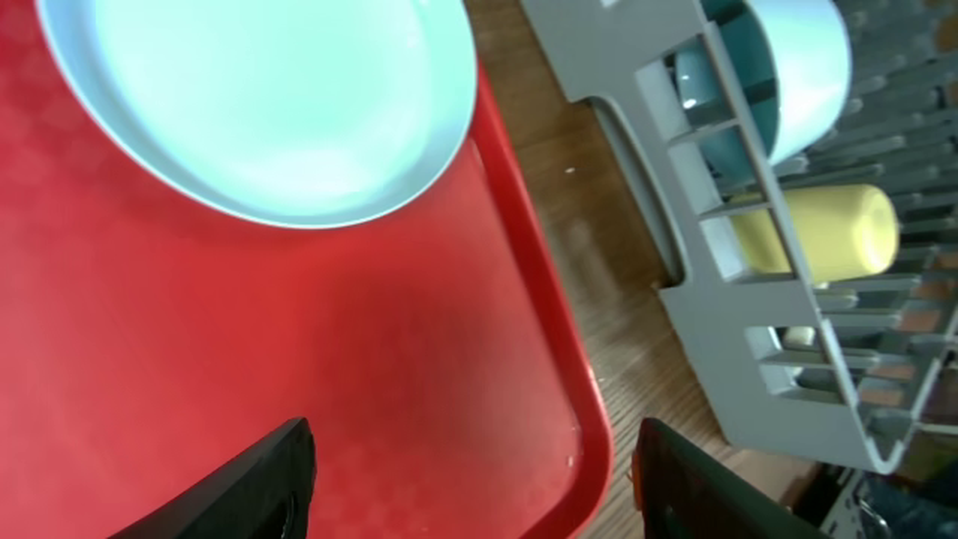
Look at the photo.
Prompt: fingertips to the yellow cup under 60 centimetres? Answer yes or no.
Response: Yes.

